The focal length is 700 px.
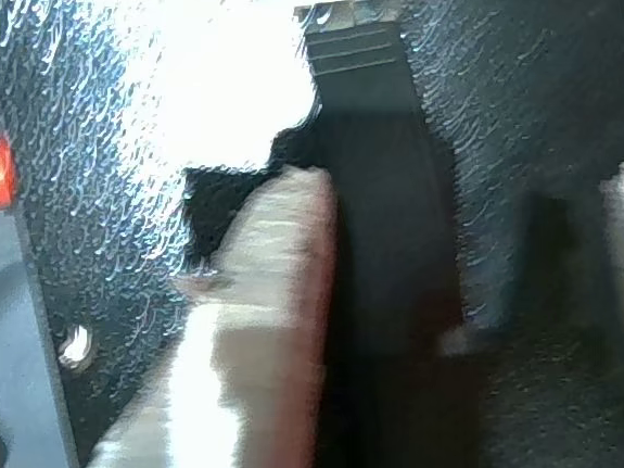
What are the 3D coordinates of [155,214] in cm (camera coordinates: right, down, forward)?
(-3.1, -0.4, 14.9)

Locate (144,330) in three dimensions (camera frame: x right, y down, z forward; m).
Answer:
(-0.034, 0.020, 0.153)

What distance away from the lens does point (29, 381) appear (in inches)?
6.97

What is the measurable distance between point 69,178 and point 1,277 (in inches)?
1.68

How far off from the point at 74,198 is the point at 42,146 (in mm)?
12

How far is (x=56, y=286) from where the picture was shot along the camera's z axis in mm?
154

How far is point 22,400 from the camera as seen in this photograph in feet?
0.58

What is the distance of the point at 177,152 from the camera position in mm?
147

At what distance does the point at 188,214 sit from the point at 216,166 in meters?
0.01

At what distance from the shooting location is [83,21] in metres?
0.15

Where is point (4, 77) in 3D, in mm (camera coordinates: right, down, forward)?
(-60, -31, 149)

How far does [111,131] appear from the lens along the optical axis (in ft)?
0.49

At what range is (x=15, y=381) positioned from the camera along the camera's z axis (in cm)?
17.7

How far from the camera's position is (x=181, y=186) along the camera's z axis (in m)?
0.15

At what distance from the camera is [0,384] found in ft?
0.58
